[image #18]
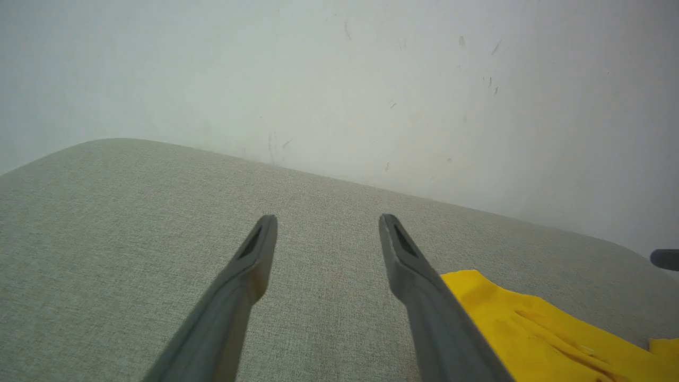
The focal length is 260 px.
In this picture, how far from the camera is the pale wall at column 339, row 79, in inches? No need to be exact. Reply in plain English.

The depth of the pale wall at column 339, row 79 is 20 inches.

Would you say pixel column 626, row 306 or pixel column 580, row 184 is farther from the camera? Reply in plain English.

Between pixel column 626, row 306 and pixel column 580, row 184, the one lying at greater depth is pixel column 580, row 184.

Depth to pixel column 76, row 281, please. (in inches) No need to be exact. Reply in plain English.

Relative to the camera, pixel column 76, row 281 sits at a depth of 8 inches.

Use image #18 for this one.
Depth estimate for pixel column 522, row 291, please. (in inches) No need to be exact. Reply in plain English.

Pixel column 522, row 291 sits 11 inches from the camera.

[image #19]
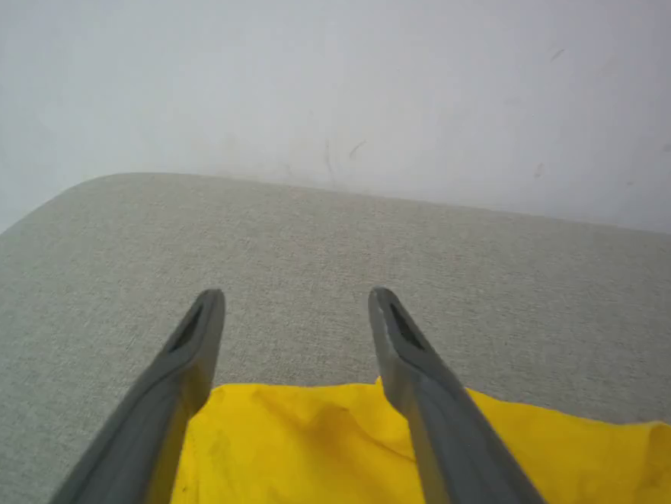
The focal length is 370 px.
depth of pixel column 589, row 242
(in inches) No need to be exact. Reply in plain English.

Pixel column 589, row 242 sits 13 inches from the camera.

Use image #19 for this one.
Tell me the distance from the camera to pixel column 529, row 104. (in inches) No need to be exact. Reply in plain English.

The depth of pixel column 529, row 104 is 17 inches.

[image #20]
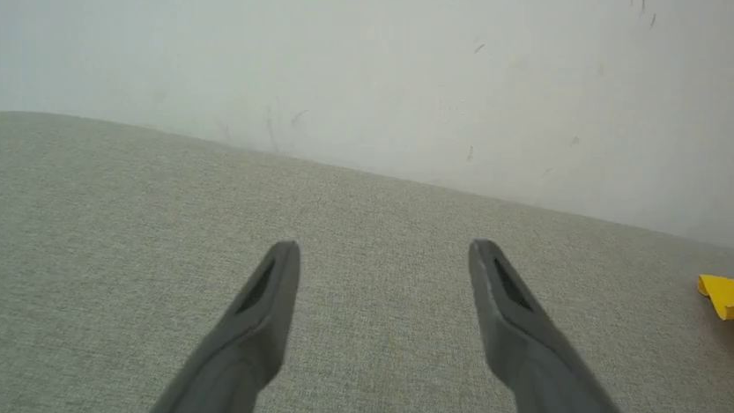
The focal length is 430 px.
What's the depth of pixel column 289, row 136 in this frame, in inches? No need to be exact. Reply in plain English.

Seen from the camera, pixel column 289, row 136 lies at a depth of 23 inches.

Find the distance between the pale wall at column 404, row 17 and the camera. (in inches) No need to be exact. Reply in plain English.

Measured from the camera, the pale wall at column 404, row 17 is 19 inches away.

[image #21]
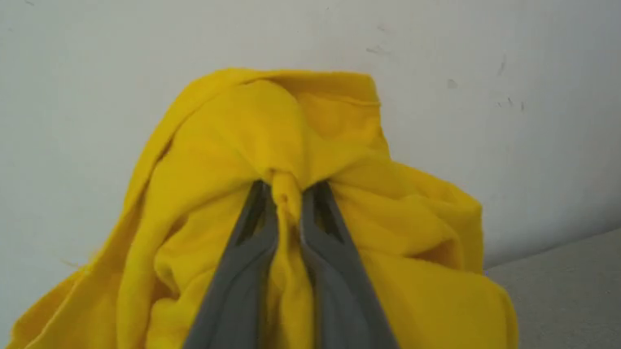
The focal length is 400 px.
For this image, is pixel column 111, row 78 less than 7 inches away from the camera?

no

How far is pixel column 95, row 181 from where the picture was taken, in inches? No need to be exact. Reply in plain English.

The depth of pixel column 95, row 181 is 19 inches.

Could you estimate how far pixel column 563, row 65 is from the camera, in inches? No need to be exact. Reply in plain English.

In camera coordinates, pixel column 563, row 65 has a depth of 17 inches.

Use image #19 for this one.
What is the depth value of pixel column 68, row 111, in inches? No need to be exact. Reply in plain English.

In camera coordinates, pixel column 68, row 111 has a depth of 21 inches.

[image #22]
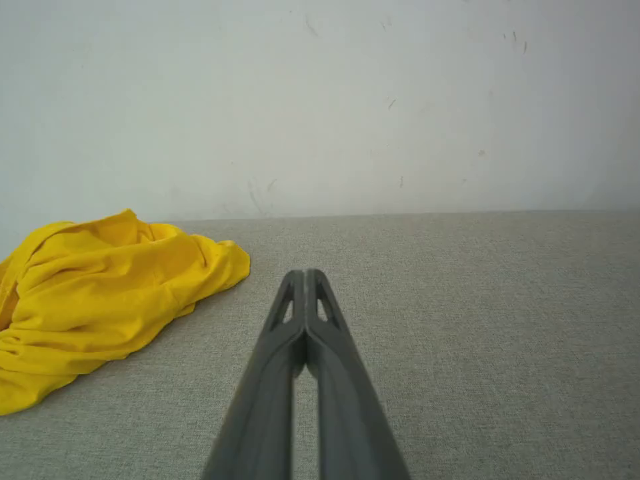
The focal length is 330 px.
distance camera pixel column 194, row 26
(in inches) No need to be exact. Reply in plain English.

Pixel column 194, row 26 has a depth from the camera of 17 inches.

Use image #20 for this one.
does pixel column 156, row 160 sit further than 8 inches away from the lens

yes

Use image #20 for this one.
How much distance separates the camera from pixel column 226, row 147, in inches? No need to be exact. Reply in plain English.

The estimated depth of pixel column 226, row 147 from the camera is 17 inches.

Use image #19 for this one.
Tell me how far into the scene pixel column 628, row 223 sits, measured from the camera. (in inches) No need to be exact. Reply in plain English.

By my estimate, pixel column 628, row 223 is 19 inches from the camera.

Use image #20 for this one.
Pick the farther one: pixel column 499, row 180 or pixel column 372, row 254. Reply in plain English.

Depth comparison of pixel column 499, row 180 and pixel column 372, row 254: the farther is pixel column 499, row 180.

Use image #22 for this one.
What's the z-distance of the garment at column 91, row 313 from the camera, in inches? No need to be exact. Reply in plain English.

Relative to the camera, the garment at column 91, row 313 sits at a depth of 10 inches.

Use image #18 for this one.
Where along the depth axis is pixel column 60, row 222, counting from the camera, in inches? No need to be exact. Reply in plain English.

The estimated depth of pixel column 60, row 222 from the camera is 9 inches.

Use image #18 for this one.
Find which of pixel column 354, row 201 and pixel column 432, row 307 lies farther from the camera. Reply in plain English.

Comparing pixel column 432, row 307 and pixel column 354, row 201, the more distant object is pixel column 354, row 201.

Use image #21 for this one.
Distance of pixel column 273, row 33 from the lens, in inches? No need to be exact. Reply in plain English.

From where the picture was taken, pixel column 273, row 33 is about 15 inches away.

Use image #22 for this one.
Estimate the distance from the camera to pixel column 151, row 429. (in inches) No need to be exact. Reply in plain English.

From the lens, pixel column 151, row 429 is about 9 inches away.

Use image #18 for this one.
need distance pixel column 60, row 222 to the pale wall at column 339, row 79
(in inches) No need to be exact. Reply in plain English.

Straight-line distance, pixel column 60, row 222 to the pale wall at column 339, row 79: 17 inches.

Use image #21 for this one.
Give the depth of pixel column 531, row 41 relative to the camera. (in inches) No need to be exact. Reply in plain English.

Pixel column 531, row 41 is at a depth of 16 inches.

